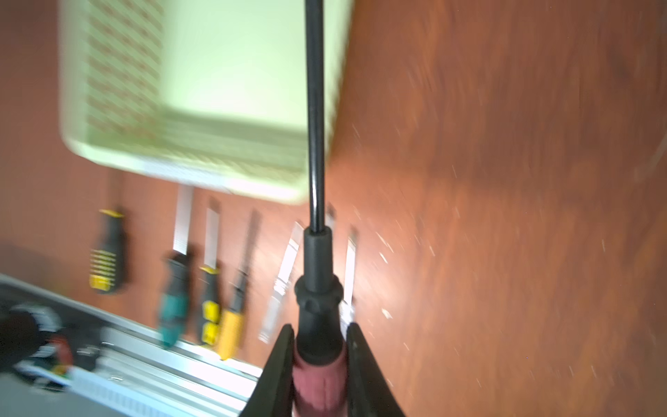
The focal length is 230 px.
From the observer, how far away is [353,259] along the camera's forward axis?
24.4cm

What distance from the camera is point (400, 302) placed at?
0.788 feet

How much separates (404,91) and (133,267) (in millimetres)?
368

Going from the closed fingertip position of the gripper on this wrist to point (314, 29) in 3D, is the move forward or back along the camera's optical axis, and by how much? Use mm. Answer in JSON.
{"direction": "back", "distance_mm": 30}

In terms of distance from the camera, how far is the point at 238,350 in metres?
0.28

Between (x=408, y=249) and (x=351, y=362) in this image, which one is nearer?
(x=351, y=362)

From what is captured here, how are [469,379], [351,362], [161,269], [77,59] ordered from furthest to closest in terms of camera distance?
1. [161,269]
2. [469,379]
3. [77,59]
4. [351,362]

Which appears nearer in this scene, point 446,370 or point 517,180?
point 517,180

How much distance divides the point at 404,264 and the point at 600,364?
0.19m

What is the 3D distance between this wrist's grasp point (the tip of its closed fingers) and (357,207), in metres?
0.15

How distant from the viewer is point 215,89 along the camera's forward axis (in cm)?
24.7

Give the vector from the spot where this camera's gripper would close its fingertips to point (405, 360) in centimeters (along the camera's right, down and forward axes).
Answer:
(8.5, 10.2, 15.1)

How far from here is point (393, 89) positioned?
0.22 meters

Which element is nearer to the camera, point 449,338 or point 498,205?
point 498,205

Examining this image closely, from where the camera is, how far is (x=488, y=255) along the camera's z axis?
0.727 ft

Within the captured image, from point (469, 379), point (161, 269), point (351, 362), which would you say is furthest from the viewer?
point (161, 269)

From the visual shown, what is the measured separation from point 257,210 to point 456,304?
0.22 meters

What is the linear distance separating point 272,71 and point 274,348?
0.765 ft

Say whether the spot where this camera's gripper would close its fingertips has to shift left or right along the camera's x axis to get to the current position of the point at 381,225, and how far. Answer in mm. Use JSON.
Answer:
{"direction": "right", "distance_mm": 57}

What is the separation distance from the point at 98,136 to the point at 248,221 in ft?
0.50

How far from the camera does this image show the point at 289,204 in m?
0.25

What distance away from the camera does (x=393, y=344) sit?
246mm

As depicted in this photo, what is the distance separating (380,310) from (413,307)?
0.03 m

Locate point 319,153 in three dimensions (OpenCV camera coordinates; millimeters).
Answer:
(-1, -15, 72)

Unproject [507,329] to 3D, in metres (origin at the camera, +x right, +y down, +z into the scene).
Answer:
(0.178, 0.112, 0.226)

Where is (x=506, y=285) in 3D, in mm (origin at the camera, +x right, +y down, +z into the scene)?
(173, 71, 222)

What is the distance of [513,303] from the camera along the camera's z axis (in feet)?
0.73
